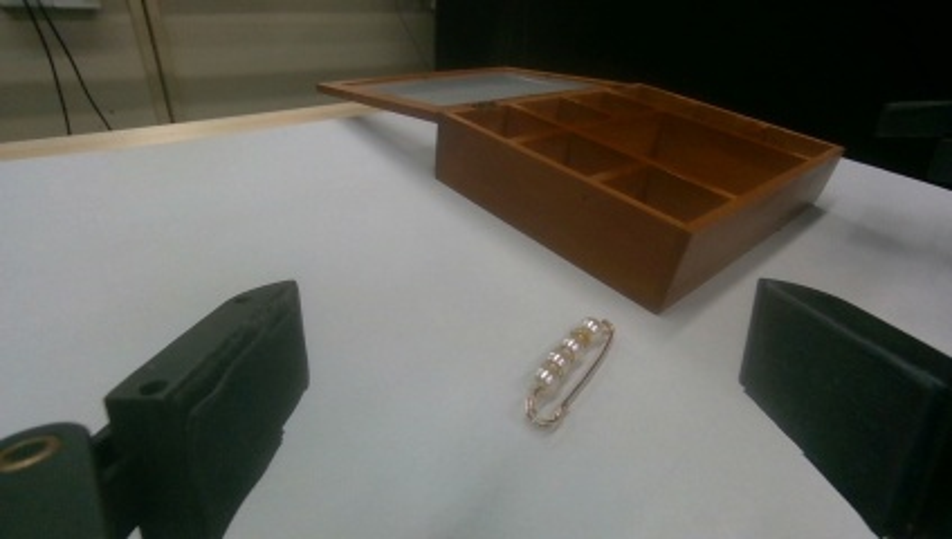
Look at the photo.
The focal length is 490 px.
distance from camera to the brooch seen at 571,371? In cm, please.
21.9 cm
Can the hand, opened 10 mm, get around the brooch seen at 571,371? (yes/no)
no
